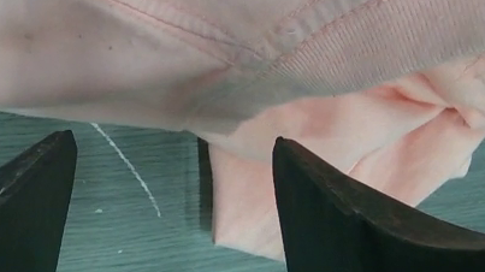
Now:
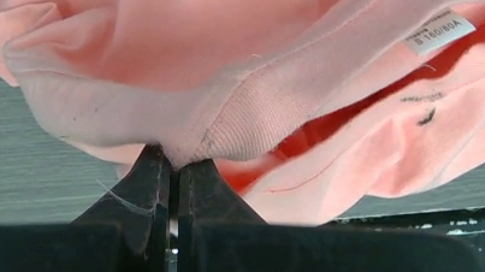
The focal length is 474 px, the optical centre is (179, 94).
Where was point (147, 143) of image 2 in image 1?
moved
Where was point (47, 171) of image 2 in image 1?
hidden
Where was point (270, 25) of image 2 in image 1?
hidden
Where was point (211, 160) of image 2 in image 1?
moved
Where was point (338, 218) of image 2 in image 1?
out of view
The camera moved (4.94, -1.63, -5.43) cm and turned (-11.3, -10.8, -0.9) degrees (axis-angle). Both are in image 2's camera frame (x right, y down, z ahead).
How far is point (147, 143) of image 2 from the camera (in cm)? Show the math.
Same point in image 1: it moved, so can't triangulate
Estimated depth ≈ 13.4 cm
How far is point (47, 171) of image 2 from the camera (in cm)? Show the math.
Same point in image 1: hidden, so can't triangulate
Estimated depth ≈ 29.4 cm
